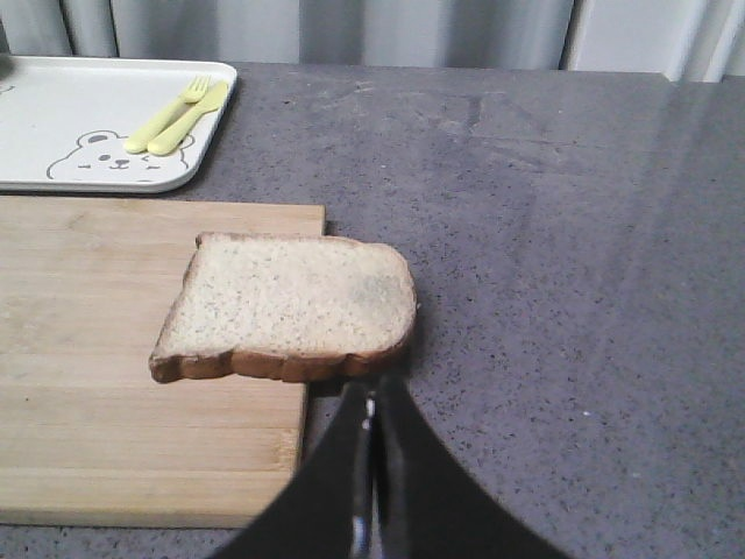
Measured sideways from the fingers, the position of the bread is 5 centimetres to the left.
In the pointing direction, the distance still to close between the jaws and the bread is 20 centimetres.
